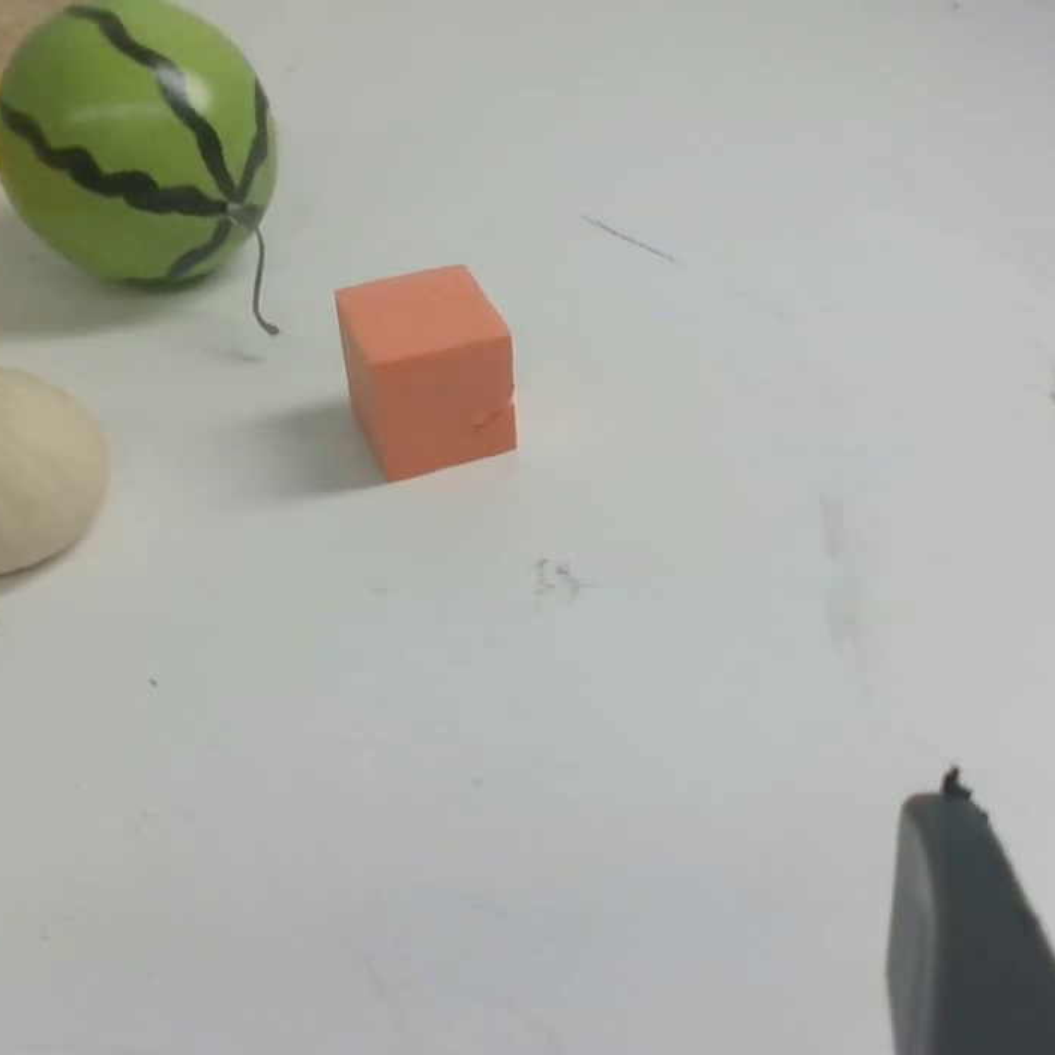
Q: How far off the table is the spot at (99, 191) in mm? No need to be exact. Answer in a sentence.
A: It's 41 mm up.
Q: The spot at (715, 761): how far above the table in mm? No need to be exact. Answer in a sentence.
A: It's 0 mm up.
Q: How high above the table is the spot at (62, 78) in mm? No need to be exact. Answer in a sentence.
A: It's 66 mm up.
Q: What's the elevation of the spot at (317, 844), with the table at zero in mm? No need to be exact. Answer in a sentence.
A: Its height is 0 mm.
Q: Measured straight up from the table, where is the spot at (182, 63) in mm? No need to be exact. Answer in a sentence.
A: Its height is 65 mm.
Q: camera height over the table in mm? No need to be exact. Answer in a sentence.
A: The camera is at 211 mm.
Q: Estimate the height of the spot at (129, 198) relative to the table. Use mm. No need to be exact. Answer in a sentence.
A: It's 39 mm up.
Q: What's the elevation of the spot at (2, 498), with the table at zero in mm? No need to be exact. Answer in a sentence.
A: Its height is 26 mm.
